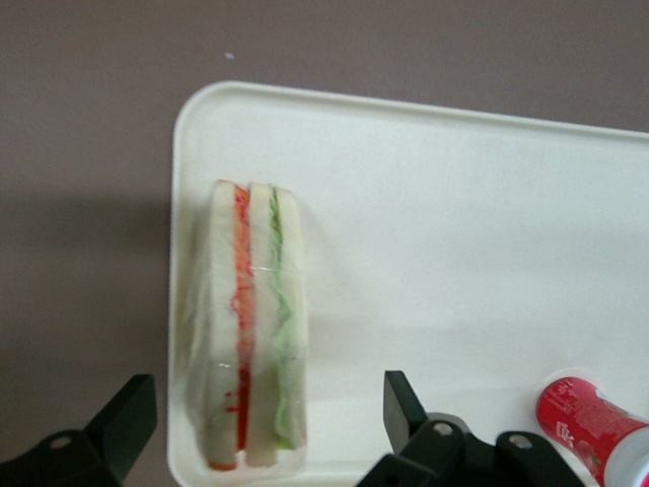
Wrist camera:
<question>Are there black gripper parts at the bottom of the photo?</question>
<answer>Yes, there are.</answer>
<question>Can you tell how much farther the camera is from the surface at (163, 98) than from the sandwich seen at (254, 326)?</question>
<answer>~5.3 cm</answer>
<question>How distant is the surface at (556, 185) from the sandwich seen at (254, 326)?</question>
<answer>~22.8 cm</answer>
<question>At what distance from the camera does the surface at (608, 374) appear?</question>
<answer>~30.3 cm</answer>
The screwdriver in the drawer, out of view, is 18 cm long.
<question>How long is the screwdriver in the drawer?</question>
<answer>The screwdriver in the drawer is 18 cm long.</answer>
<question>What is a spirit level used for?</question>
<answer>A spirit level is used to check whether a surface is perfectly horizontal or vertical.</answer>
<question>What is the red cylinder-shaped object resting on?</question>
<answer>A white tray</answer>
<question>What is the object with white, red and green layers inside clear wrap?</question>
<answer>A wrapped sandwich</answer>
